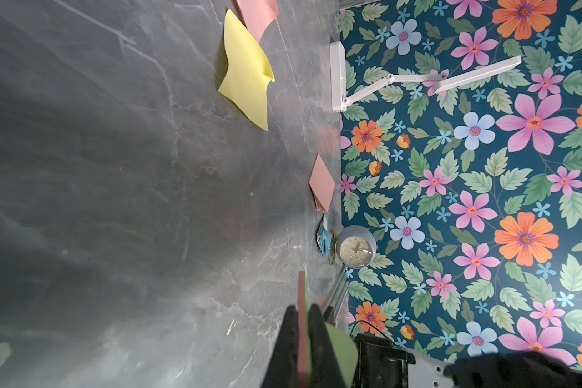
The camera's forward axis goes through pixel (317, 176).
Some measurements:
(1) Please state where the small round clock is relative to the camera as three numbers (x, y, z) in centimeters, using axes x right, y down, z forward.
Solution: (10.5, 12.9, 52.1)
